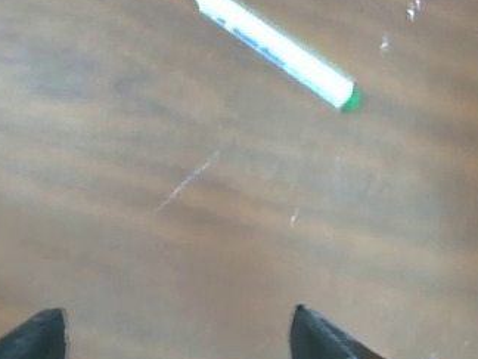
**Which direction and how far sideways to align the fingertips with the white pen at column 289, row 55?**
5.5 cm right

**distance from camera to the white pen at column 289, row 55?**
28.8 cm

